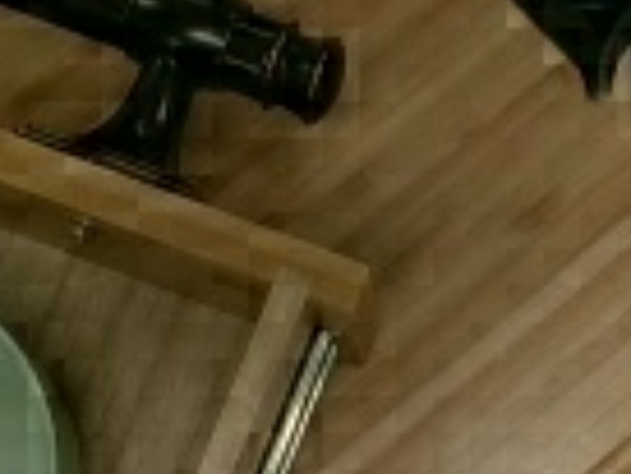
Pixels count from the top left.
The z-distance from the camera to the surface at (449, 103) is 17.8 inches.
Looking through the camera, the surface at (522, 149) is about 17.6 inches away.
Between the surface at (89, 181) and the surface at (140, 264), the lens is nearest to the surface at (89, 181).
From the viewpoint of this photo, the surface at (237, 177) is 17.7 inches away.
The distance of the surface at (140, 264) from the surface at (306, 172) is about 2.9 inches.
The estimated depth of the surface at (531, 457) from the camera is 16.8 inches.
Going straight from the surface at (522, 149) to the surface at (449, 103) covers 1.1 inches.
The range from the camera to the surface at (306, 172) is 17.7 inches.
